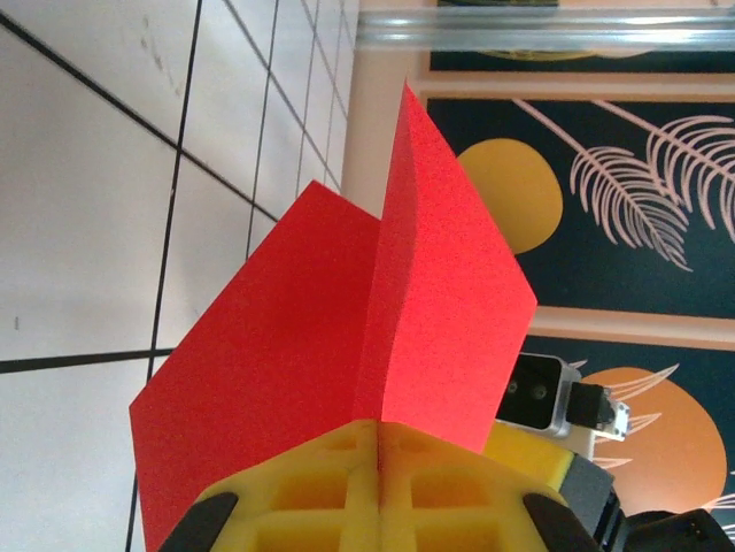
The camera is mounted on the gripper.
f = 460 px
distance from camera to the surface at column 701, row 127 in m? 0.652m
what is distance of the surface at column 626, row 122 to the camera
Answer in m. 0.667m
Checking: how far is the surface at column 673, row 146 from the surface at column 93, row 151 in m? 0.749m
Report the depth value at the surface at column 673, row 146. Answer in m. 0.655m
